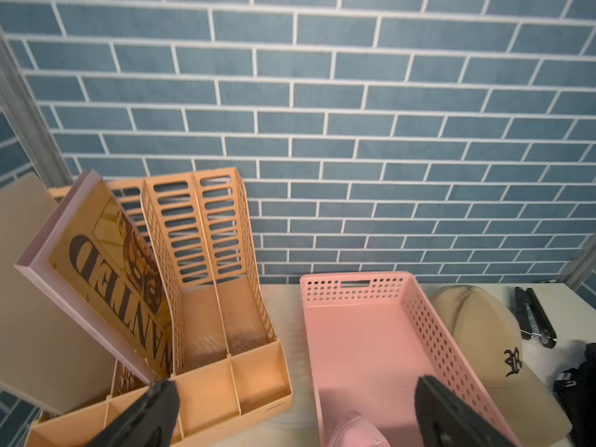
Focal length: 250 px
Along the viewing direction, how far away is point 546,284?

25.8 inches

Along the viewing direction, how far away is point 488,104?

17.9 inches

Along the viewing direction, how far away is point 108,292?

11.8 inches

Along the viewing direction, how far away is point 327,361?

17.9 inches

Along the viewing direction, how far away is point 593,191?

21.7 inches

Along the viewing direction, how far away is point 570,373?

17.4 inches

Work out how far point 33,164 is from the camera's viewpoint.

16.6 inches

